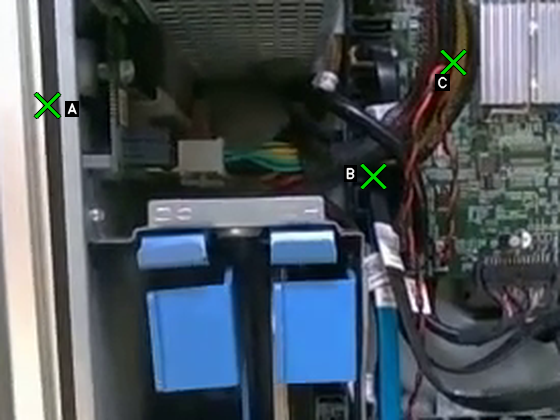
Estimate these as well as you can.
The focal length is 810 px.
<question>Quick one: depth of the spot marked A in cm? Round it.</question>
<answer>Roughly 19 cm.</answer>
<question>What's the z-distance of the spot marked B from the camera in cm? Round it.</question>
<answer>Roughly 29 cm.</answer>
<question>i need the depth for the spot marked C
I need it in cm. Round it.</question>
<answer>Roughly 28 cm.</answer>
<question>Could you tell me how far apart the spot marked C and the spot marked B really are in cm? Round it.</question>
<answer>Roughly 5 cm.</answer>
